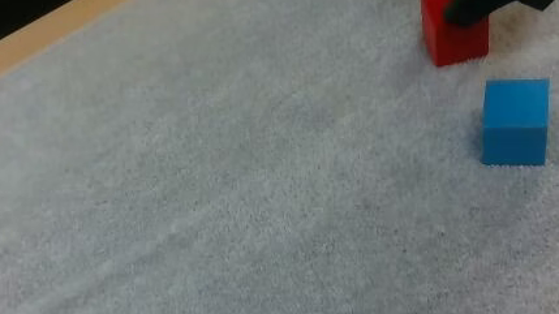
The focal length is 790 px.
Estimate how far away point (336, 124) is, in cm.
57.5
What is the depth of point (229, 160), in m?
0.576
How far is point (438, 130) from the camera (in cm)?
55.4
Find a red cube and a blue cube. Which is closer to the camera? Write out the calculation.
Red cube: pixel (452, 43), depth ≈ 56.8 cm
Blue cube: pixel (516, 104), depth ≈ 50.1 cm
Depths: 50.1 < 56.8
Answer: blue cube
